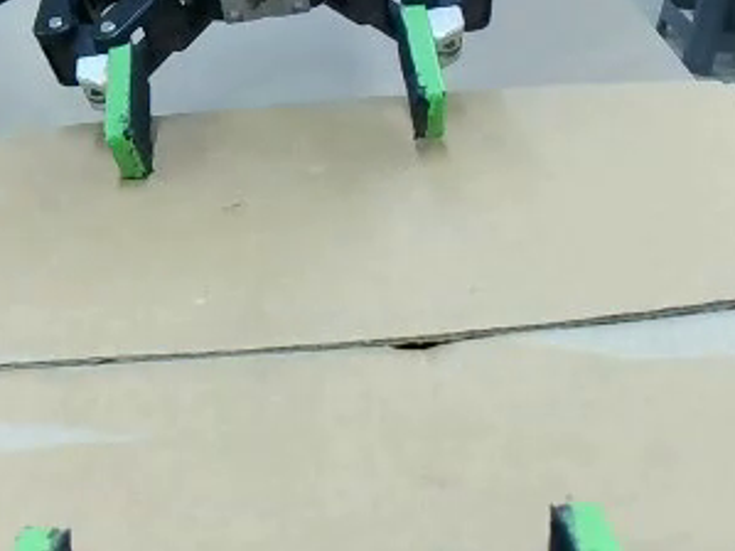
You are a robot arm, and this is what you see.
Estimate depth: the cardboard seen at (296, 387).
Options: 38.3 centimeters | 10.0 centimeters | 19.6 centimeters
19.6 centimeters
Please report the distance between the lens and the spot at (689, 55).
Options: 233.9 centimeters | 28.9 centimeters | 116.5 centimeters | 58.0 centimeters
233.9 centimeters
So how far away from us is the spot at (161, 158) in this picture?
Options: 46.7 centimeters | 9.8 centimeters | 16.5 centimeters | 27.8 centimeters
27.8 centimeters
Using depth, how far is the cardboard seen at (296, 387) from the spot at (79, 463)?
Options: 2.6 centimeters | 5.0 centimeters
5.0 centimeters
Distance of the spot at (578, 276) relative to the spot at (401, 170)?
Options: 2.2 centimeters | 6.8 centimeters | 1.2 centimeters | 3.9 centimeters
6.8 centimeters
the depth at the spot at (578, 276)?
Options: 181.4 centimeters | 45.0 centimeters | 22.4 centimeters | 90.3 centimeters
22.4 centimeters
